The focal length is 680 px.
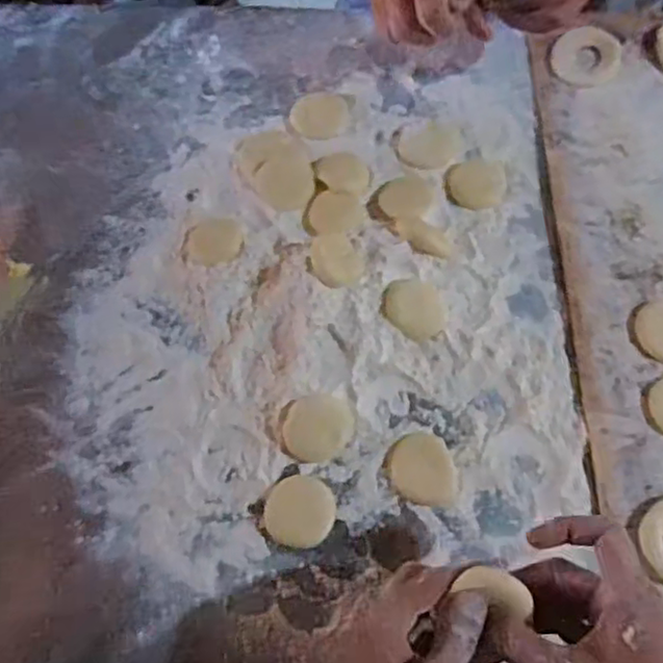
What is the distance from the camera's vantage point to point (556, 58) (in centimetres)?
65.5

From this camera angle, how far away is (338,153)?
1.987 feet

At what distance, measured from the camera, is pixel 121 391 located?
526 millimetres

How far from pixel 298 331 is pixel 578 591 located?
0.832 feet

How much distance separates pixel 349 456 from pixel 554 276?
0.751 feet

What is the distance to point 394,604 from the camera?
0.379 m

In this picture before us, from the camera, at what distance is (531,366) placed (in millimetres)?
541

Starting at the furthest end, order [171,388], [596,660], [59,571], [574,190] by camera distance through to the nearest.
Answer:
[574,190]
[171,388]
[59,571]
[596,660]

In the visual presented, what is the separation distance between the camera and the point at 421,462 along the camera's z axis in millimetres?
510

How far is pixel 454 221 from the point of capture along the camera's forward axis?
1.938ft

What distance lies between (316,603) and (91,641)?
0.506 feet

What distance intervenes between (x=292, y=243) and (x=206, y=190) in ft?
0.355

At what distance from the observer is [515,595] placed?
0.384 m

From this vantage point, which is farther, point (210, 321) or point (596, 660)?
point (210, 321)

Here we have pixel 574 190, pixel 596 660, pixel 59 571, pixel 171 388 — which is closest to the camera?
pixel 596 660

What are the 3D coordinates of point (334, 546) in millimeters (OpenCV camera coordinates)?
(2, 153, 487)

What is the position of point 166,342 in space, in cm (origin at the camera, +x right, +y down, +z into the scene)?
(-13.4, 0.9, 54.3)

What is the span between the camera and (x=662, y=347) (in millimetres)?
543

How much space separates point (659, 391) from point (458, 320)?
155 mm

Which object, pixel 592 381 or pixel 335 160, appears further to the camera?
pixel 335 160

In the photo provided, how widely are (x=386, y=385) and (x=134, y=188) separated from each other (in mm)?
288

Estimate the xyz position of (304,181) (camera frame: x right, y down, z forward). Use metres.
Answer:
(-0.025, -0.133, 0.599)

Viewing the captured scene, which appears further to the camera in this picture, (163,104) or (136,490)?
(163,104)
